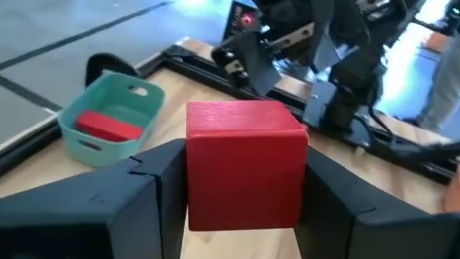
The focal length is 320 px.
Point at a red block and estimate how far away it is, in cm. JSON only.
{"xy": [246, 144], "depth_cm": 7.4}
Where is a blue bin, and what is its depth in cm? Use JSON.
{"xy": [119, 96], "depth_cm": 52.0}
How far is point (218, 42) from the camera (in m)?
3.042
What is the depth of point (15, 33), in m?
2.364
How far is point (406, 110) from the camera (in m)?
2.616
